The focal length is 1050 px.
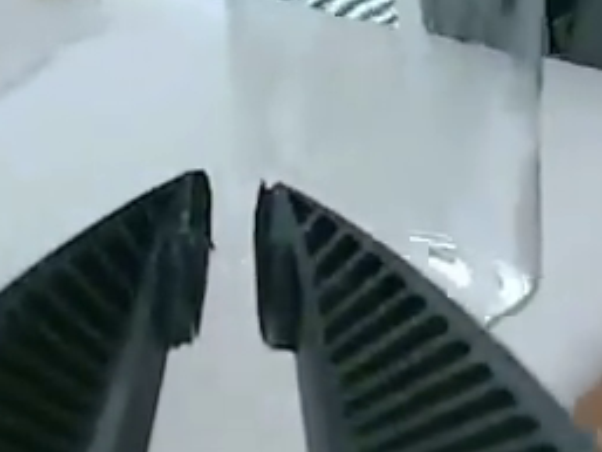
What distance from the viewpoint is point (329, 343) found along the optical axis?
0.108 meters

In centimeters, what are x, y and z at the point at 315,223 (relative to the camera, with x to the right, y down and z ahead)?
(0.2, 0.0, 12.5)

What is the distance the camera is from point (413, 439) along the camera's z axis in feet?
0.311

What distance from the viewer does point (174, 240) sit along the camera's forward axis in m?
0.124

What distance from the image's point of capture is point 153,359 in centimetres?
11.5

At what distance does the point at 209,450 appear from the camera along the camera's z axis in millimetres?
338

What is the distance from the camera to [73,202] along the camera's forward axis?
496 mm

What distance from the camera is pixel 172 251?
0.122 meters

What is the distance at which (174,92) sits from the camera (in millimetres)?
613

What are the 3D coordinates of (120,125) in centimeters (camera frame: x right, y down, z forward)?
(-9.9, -5.5, 57.5)

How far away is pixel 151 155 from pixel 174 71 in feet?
0.411

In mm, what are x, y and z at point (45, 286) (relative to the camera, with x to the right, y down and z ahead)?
(-27, 6, 111)

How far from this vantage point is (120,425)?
0.333ft

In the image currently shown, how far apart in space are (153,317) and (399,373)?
0.029 meters
